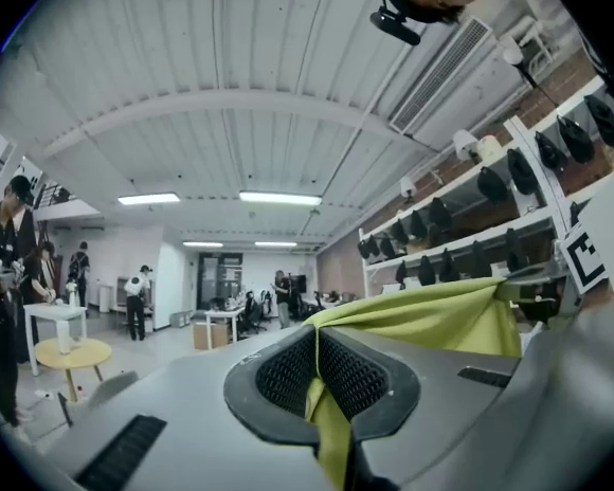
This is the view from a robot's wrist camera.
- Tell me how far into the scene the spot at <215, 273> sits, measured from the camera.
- 17.1 feet
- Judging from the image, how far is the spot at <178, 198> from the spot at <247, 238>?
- 9.0 feet
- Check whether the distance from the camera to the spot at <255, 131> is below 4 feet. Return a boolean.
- false
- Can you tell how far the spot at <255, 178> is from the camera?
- 7.8 feet
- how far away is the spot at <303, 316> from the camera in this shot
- 13.5 feet
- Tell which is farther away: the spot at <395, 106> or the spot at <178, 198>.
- the spot at <178, 198>
